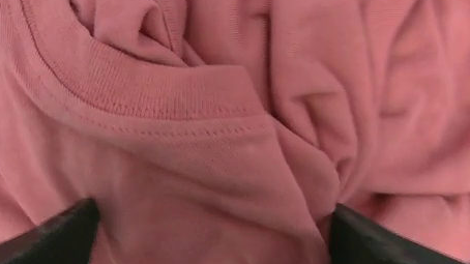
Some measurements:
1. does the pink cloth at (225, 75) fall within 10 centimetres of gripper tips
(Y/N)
Y
